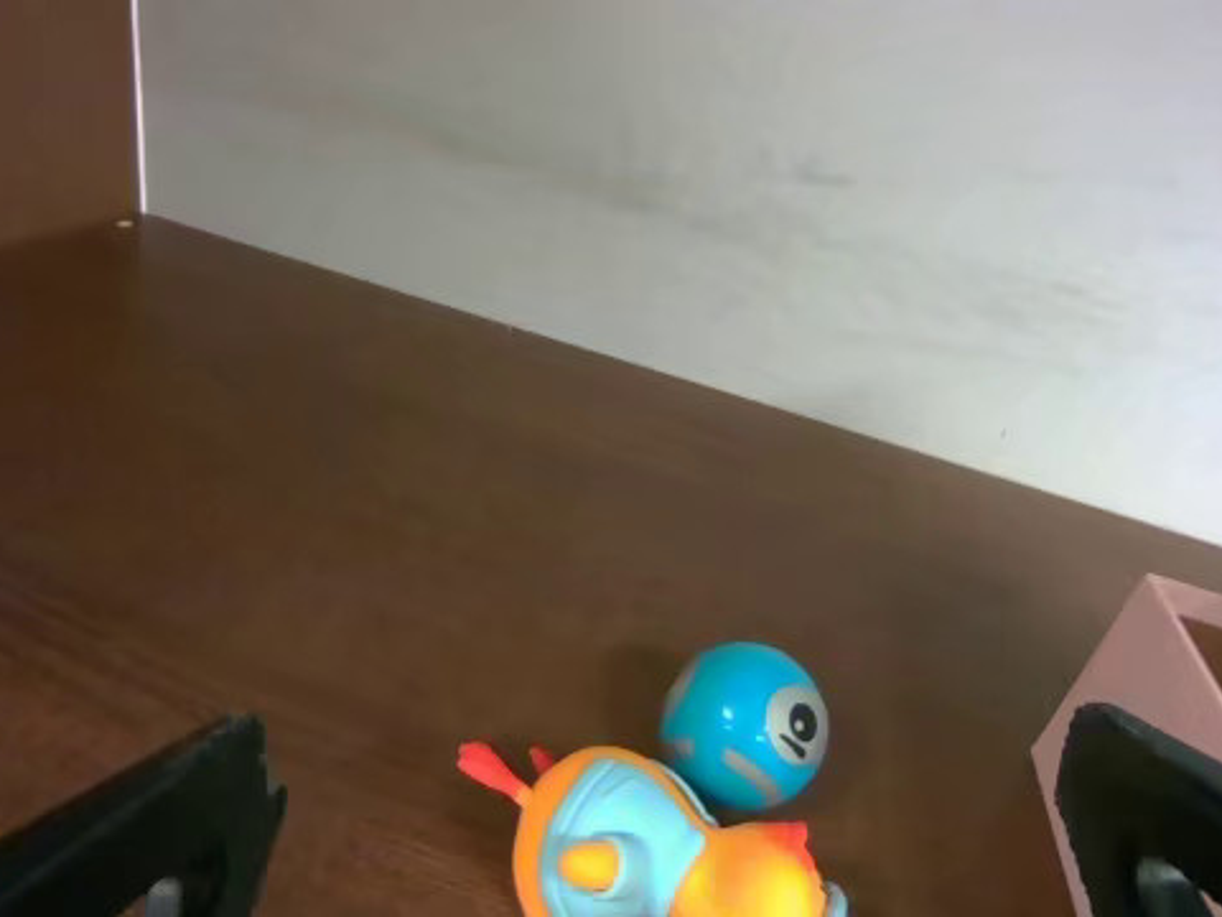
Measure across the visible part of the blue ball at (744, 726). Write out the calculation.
Real span ≈ 5.4 cm
Opposite edges: (686, 668), (803, 785)
Span in pixels = √((803 − 686)² + (785 − 668)²) = 165 px
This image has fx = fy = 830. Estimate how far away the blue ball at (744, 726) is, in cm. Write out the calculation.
Depth = focal length × real span / span in pixels = 830 × 5.4 / 165 = 27.2 cm
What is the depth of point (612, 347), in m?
0.638
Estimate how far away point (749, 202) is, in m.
0.575
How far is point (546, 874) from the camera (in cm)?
22.2
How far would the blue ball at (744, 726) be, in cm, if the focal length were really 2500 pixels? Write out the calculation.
Depth = focal length × real span / span in pixels = 2500 × 5.4 / 165 = 81.8 cm
